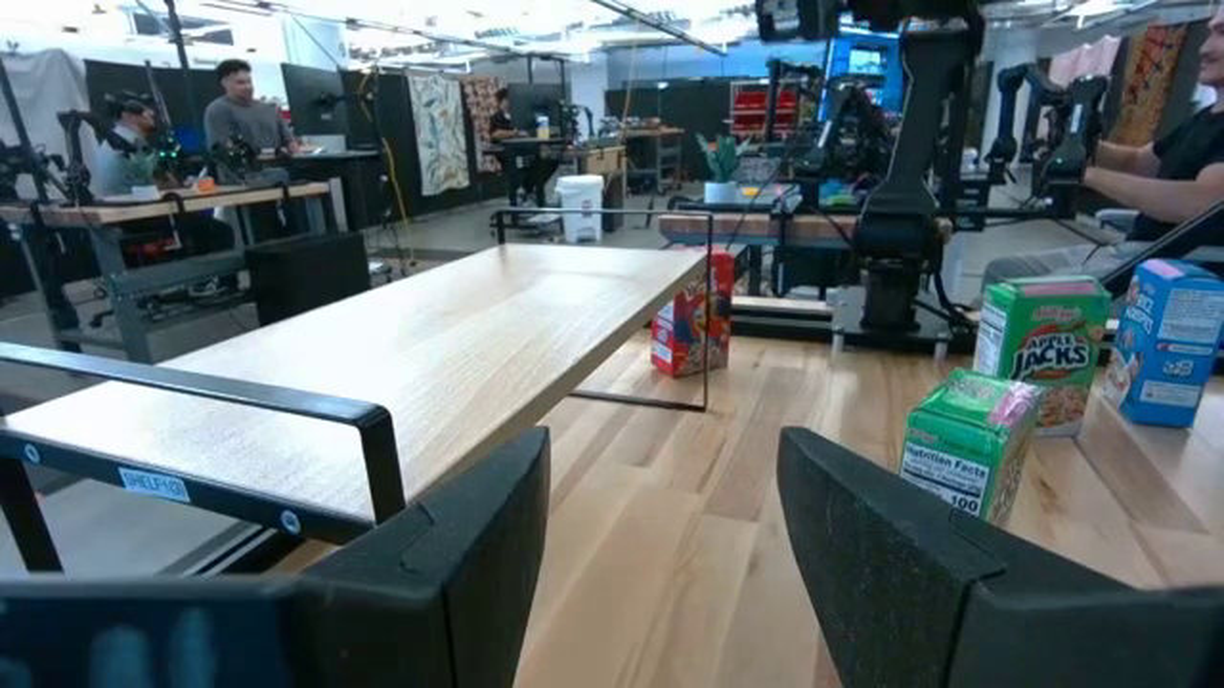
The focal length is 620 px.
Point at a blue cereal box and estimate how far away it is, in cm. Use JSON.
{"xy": [1167, 341], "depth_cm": 48.8}
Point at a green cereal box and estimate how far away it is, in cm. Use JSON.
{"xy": [1043, 312], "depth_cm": 46.8}
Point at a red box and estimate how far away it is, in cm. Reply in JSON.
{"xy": [677, 327], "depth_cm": 62.9}
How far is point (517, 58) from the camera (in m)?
3.982
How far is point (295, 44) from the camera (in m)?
3.704
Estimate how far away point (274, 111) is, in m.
3.094
